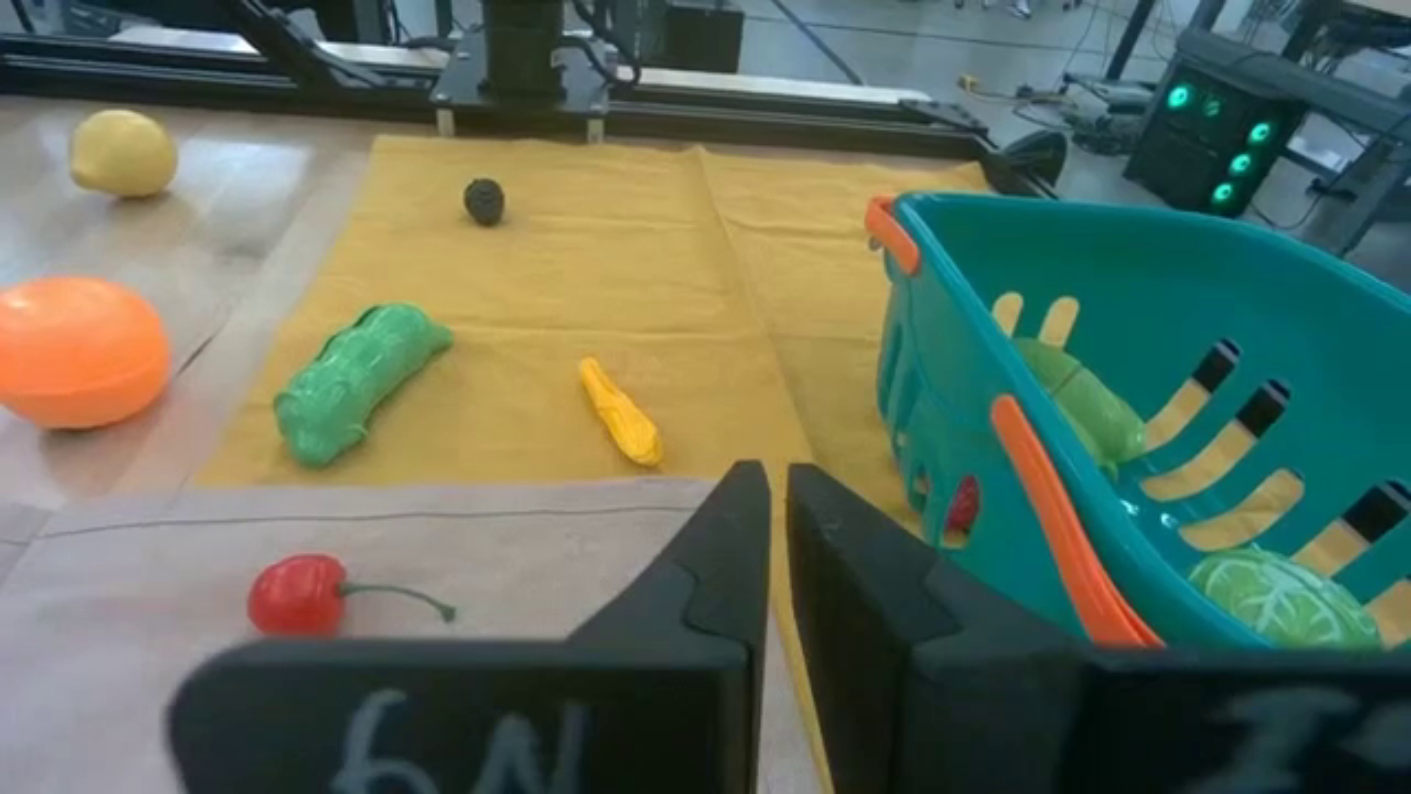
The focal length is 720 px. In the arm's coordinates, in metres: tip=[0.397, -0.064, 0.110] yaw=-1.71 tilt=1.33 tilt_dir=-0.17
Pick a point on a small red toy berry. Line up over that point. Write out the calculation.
Small red toy berry: pixel (300, 587)
Spot straight below the gripper: below the picture
Offset right in the picture ≈ -0.113 m
Offset up in the picture ≈ 0.055 m
Picture right, in the arm's axes = (cos(yaw), sin(yaw)) = (cos(-1.71), sin(-1.71)) = (-0.139, -0.990)
Picture up, in the arm's axes = (-sin(yaw), cos(yaw)) = (0.990, -0.139)
Move = offset right × picture right + offset up × picture up = -0.113 × (-0.139, -0.990) + 0.055 × (0.990, -0.139) = (0.070, 0.104) m
New position = tip + move = (0.397, -0.064) + (0.070, 0.104) = (0.467, 0.040) m
Length of the move = √(0.070² + 0.104²) = 0.125 m
Lined up to begin with (within 0.02 m)? 0.125 ≥ 0.02, so no
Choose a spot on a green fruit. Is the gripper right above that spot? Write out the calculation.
Green fruit: pixel (1282, 596)
Spot straight below the gripper: below the picture
Offset right in the picture ≈ 0.175 m
Offset up in the picture ≈ 0.063 m
Picture right, in the arm's axes = (cos(yaw), sin(yaw)) = (cos(-1.71), sin(-1.71)) = (-0.139, -0.990)
Picture up, in the arm's axes = (-sin(yaw), cos(yaw)) = (0.990, -0.139)
Move = offset right × picture right + offset up × picture up = 0.175 × (-0.139, -0.990) + 0.063 × (0.990, -0.139) = (0.038, -0.182) m
New position = tip + move = (0.397, -0.064) + (0.038, -0.182) = (0.435, -0.246) m
Length of the move = √(0.038² + (-0.182)²) = 0.186 m
Lined up (within 0.02 m)? 0.186 ≥ 0.02, so no
